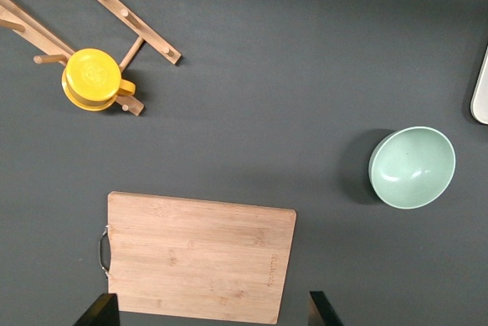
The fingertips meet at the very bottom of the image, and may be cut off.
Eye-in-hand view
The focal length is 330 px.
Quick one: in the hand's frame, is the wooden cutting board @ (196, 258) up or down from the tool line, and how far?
down by 3.9 inches
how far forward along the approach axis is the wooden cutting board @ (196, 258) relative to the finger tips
16.7 inches
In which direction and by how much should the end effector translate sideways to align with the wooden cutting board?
left by 2.4 inches
